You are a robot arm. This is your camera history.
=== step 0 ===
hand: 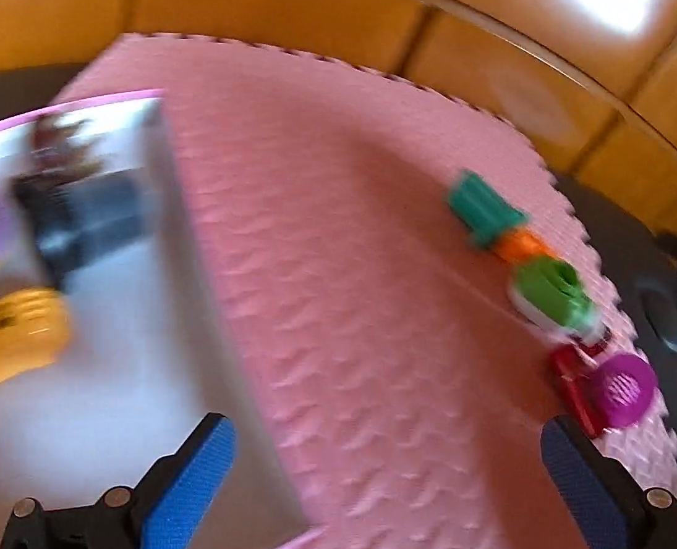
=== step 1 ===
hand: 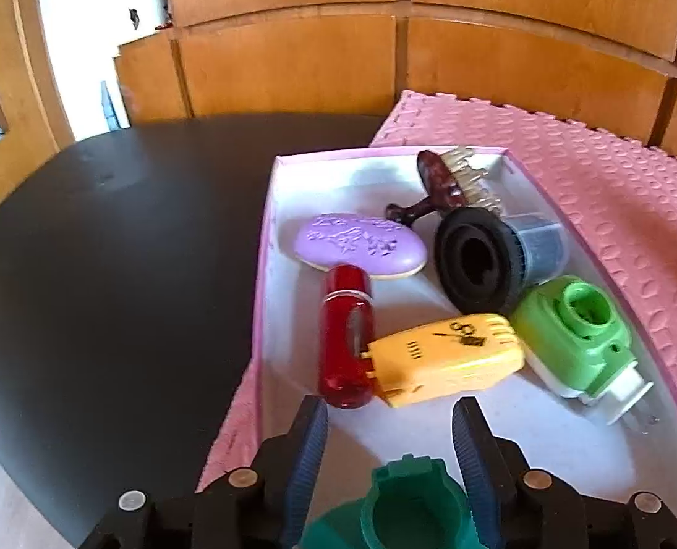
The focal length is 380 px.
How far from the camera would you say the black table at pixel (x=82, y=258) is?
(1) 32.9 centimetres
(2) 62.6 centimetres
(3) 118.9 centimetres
(1) 32.9 centimetres
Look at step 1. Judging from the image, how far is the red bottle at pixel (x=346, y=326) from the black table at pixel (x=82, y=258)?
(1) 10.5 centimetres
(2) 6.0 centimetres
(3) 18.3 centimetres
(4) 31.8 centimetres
(4) 31.8 centimetres
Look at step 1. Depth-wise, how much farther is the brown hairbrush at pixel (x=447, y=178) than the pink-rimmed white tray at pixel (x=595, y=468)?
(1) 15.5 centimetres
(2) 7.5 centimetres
(2) 7.5 centimetres
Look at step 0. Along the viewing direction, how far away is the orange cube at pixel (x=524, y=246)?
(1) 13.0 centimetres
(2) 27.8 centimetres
(2) 27.8 centimetres
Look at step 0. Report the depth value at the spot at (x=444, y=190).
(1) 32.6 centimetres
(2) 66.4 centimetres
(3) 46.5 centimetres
(1) 32.6 centimetres
